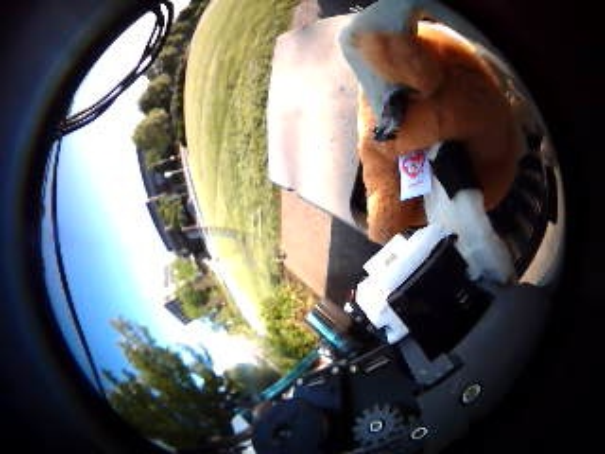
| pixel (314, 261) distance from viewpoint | 154 centimeters |
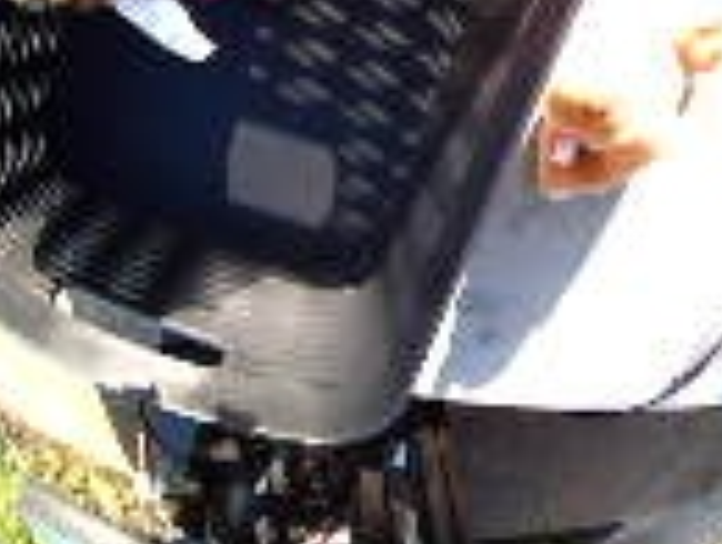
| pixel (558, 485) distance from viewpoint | 161 centimeters |
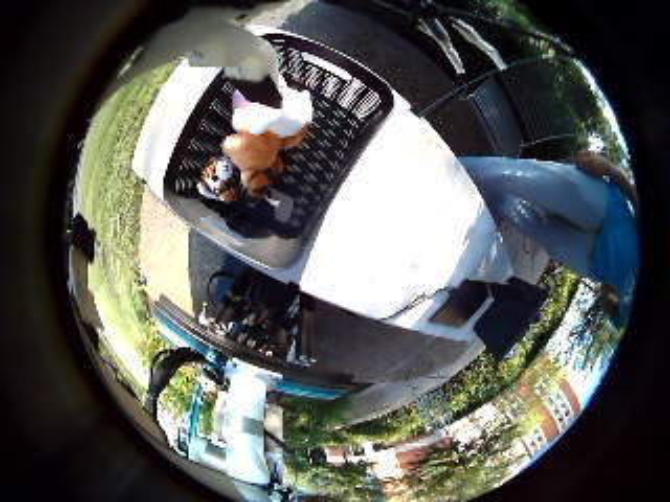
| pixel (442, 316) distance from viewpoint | 59 centimeters |
